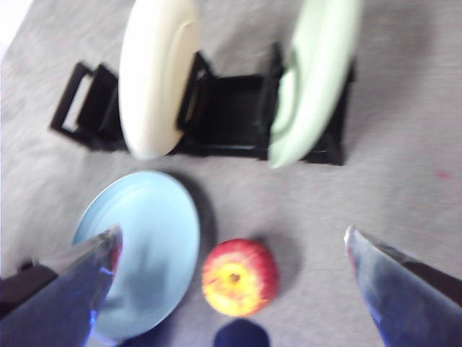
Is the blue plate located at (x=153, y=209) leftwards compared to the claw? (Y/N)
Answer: Y
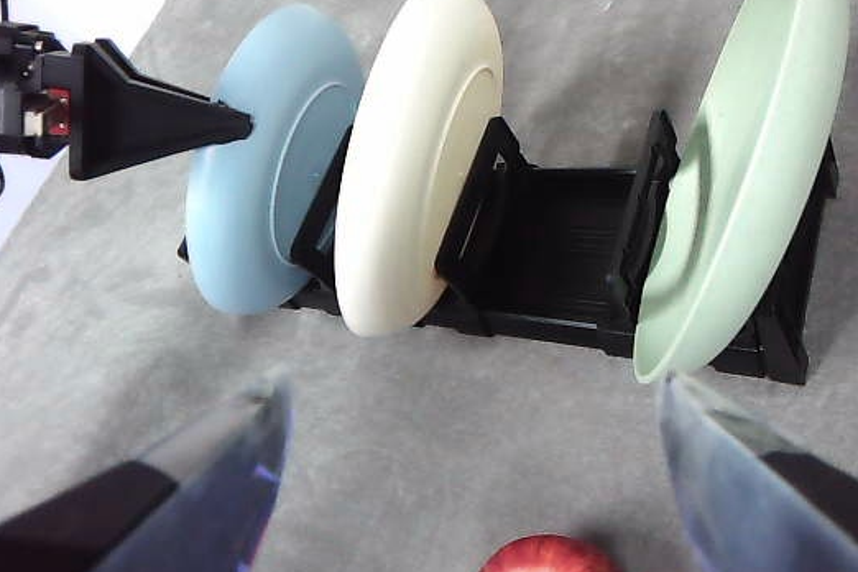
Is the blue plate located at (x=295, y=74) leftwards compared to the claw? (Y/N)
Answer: Y
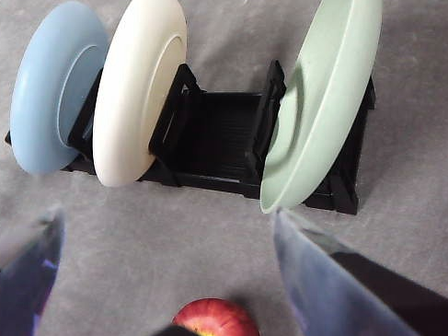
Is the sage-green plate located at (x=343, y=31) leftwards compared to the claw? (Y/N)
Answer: N
